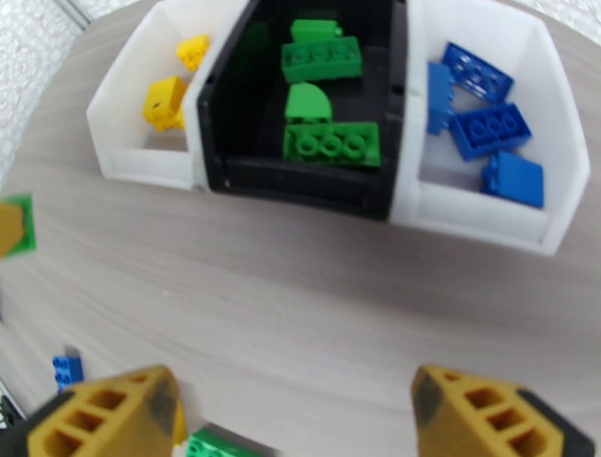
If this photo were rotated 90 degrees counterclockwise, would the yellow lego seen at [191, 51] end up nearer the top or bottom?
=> Bottom
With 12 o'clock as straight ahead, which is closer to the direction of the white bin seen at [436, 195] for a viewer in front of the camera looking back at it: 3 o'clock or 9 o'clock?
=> 9 o'clock
